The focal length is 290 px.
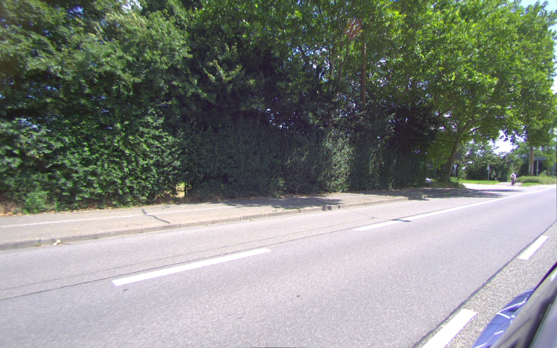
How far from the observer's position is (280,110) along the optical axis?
15007 millimetres

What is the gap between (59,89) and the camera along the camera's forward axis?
972cm

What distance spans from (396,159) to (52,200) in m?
21.2

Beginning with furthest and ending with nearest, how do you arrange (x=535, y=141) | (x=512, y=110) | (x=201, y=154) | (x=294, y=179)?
1. (x=535, y=141)
2. (x=512, y=110)
3. (x=294, y=179)
4. (x=201, y=154)

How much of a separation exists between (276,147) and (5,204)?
34.6 feet

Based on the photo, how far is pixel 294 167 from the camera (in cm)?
1545

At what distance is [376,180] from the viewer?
20728 mm

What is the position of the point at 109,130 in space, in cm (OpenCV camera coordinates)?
(-572, -134, 995)

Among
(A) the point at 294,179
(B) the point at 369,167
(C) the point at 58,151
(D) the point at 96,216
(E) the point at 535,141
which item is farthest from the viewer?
(E) the point at 535,141

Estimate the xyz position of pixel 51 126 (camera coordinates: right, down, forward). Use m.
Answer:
(-7.24, -1.37, 9.34)

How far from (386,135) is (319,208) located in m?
11.8

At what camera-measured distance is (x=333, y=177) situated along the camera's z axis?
17.5 meters

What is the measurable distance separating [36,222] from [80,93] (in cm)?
430

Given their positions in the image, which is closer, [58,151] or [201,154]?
[58,151]

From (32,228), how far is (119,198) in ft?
11.8

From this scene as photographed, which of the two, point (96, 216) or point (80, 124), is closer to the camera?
point (96, 216)

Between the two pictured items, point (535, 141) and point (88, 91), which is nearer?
point (88, 91)

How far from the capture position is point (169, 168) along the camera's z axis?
10906 millimetres

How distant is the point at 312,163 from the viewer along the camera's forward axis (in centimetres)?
1636

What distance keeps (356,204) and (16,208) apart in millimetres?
12420

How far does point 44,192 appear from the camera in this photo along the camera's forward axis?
888 centimetres

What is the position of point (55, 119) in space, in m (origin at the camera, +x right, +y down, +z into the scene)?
(-6.96, -1.56, 9.15)

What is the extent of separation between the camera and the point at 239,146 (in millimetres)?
13475
